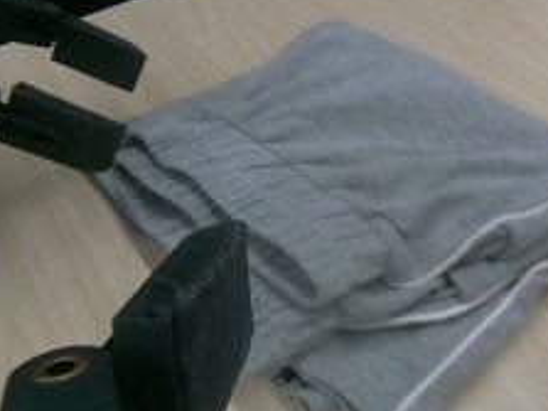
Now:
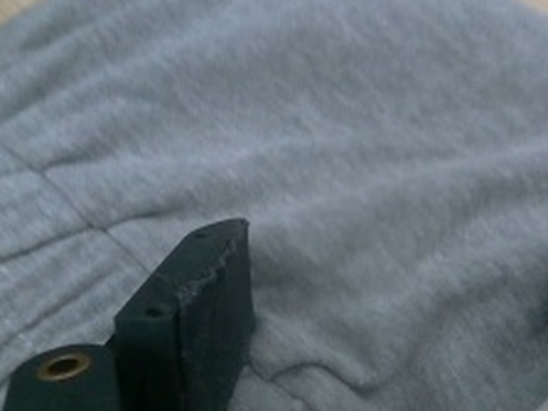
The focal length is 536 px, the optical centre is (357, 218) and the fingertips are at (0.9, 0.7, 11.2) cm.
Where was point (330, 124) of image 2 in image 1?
[393, 138]
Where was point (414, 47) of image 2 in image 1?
[435, 108]
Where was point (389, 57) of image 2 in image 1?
[423, 111]
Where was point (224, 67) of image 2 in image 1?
[346, 108]
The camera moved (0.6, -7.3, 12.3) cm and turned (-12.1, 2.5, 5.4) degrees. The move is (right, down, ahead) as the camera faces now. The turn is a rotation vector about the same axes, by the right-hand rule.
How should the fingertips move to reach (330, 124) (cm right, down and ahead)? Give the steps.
In image 1: (393, 138)
Lens distortion: small
Without the rotation = (393, 138) rotated by (12.1, -2.5, -5.4) degrees = (357, 15)
Parallax in y = 15 − 124 = -109 px
Pixels from centre = 15 − 218 = -203 px
Depth = (focal length × move down − pixels from centre × move ahead) ÷ parallax = (536 × (-7.3) − (-203) × 12.3) ÷ (-109) = (-3912.8 − (-2496.9)) ÷ (-109) = -1415.9 ÷ (-109) = 13.0 cm
Right of the camera = (x − centre x) × depth ÷ focal length = (330 − 357) × 13.0 ÷ 536 = -0.7 cm
Down from the camera = (y − centre y) × depth ÷ focal length = (124 − 218) × 13.0 ÷ 536 = -2.3 cm
Offset = (right, down, depth) − fingertips = (-0.7, -2.3, 13.0) − (0.9, 0.7, 11.2) = (-1.6, -3.0, 1.8) cm
Would closing now pinch that exact spot? no
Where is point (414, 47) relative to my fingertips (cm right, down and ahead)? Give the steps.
In image 1: (435, 108)
Lens distortion: small
Without the rotation = (435, 108) rotated by (12.1, -2.5, -5.4) degrees = (399, -23)
Parallax in y = -23 − 47 = -70 px
Pixels from centre = -23 − 218 = -241 px
Depth = (focal length × move down − pixels from centre × move ahead) ÷ parallax = (536 × (-7.3) − (-241) × 12.3) ÷ (-70) = (-3912.8 − (-2964.3)) ÷ (-70) = -948.5 ÷ (-70) = 13.6 cm
Right of the camera = (x − centre x) × depth ÷ focal length = (414 − 357) × 13.6 ÷ 536 = 1.4 cm
Down from the camera = (y − centre y) × depth ÷ focal length = (47 − 218) × 13.6 ÷ 536 = -4.3 cm
Offset = (right, down, depth) − fingertips = (1.4, -4.3, 13.6) − (0.9, 0.7, 11.2) = (0.5, -5.0, 2.4) cm
Would closing now pinch that exact spot? no
